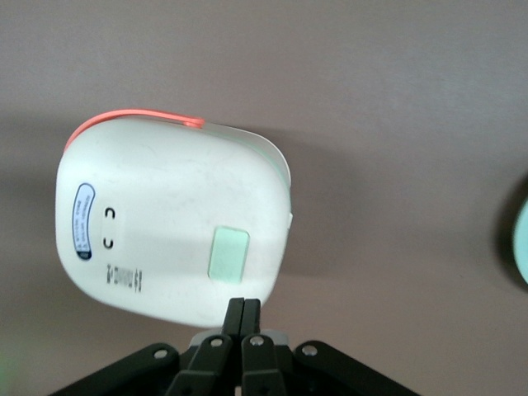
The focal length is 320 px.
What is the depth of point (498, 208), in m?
0.383
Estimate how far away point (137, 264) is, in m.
0.247
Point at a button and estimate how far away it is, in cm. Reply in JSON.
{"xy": [229, 247], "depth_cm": 23.8}
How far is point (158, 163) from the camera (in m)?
0.226
